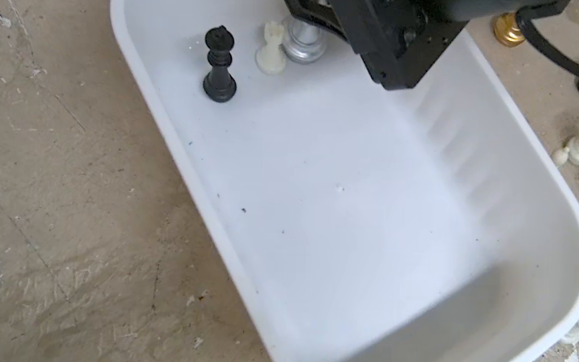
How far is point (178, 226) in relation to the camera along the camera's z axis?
27.1cm

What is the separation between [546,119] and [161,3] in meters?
0.25

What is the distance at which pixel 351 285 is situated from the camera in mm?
262

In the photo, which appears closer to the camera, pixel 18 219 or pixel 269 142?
pixel 18 219

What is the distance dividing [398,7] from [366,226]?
12.0 centimetres

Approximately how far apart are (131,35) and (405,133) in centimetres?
15.6

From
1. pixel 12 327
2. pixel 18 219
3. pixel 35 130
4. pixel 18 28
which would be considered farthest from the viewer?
pixel 18 28

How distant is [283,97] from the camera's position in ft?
1.01

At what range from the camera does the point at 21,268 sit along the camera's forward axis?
0.837 ft

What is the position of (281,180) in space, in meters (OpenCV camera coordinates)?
(-0.002, 0.001, 0.284)

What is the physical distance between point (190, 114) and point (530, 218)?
0.19 metres

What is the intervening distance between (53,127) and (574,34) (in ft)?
1.19

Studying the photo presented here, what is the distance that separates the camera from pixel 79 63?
1.008ft

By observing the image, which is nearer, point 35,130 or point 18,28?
point 35,130

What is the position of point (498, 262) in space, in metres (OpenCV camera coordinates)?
(0.122, 0.044, 0.269)

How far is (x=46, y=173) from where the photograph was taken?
277 mm

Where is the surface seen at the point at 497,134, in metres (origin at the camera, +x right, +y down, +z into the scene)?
(0.112, -0.023, 0.253)

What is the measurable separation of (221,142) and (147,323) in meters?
0.10

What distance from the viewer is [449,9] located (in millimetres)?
191

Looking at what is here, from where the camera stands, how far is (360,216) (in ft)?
0.92

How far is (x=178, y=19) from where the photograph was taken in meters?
0.29

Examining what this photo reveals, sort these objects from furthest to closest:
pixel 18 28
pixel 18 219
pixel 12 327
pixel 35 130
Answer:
pixel 18 28, pixel 35 130, pixel 18 219, pixel 12 327

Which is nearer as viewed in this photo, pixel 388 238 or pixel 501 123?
pixel 501 123
